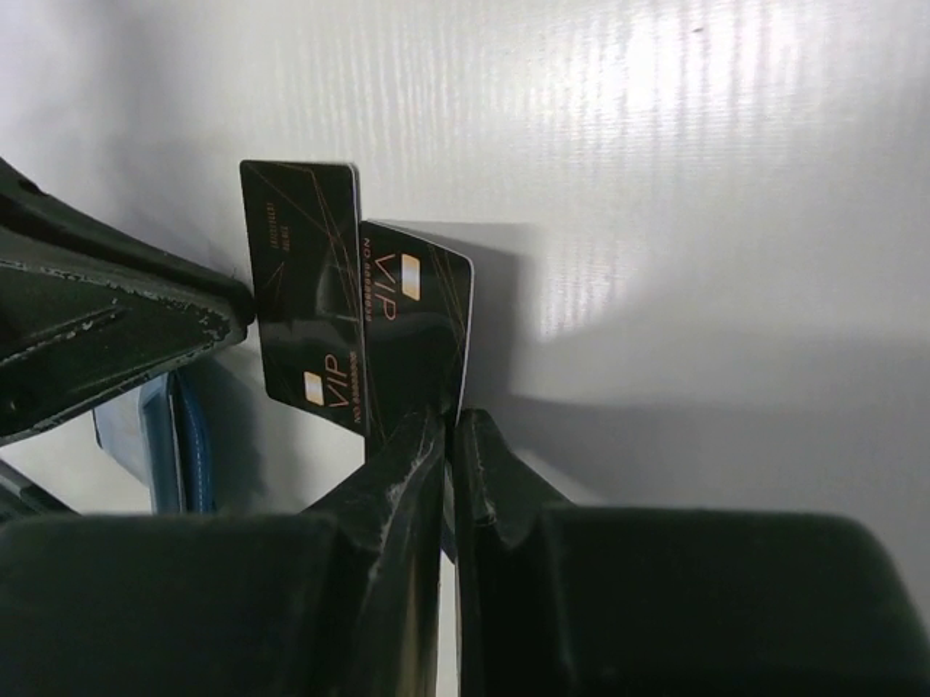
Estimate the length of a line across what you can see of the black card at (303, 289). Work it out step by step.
Physical size ≈ 8.2 cm
Opposite edges: (298, 163), (308, 411)
Apparent size = √((308 − 298)² + (411 − 163)²) = 248 px
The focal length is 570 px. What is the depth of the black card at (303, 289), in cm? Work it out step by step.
Distance = focal length × physical size ÷ apparent size = 570 × 8.2 ÷ 248 = 18.8 cm
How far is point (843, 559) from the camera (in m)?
0.03
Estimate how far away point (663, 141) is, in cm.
11.1
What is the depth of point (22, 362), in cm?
16.9
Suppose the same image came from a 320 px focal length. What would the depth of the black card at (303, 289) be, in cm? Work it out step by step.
Distance = focal length × physical size ÷ apparent size = 320 × 8.2 ÷ 248 = 10.6 cm
